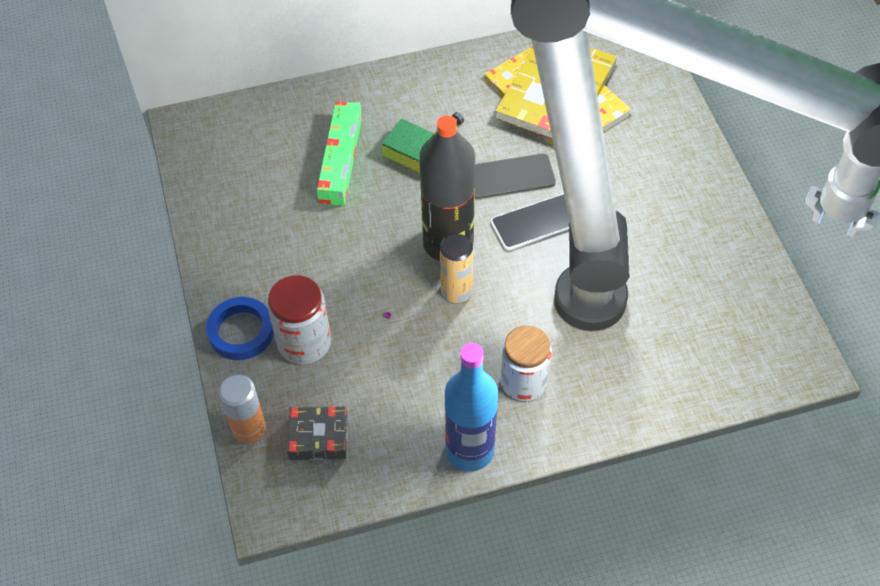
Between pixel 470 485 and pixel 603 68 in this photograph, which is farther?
pixel 603 68

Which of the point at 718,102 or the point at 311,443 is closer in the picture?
the point at 311,443

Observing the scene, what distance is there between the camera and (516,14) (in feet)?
4.595

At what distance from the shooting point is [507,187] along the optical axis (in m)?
2.131

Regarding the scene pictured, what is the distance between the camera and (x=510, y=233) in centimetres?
207.7

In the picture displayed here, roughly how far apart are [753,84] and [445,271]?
63.1 centimetres

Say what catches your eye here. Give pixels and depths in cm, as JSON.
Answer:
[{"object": "box", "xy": [339, 153], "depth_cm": 213.5}, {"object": "can", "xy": [456, 267], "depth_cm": 191.6}]

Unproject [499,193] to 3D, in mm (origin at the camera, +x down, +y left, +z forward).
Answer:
(-176, -105, 2125)

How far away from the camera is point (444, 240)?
6.288ft

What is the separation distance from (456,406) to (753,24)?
2084mm

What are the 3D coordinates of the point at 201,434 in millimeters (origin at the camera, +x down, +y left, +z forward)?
(317, 535, 2693)

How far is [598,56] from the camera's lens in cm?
225.0

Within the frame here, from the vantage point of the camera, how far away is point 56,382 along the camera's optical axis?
2770 mm

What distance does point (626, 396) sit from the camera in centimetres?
191.1

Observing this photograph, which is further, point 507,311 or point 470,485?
point 507,311

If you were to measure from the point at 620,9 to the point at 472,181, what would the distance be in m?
0.541

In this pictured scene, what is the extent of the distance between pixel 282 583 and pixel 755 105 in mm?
1749

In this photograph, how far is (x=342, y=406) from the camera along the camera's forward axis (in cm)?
187.3
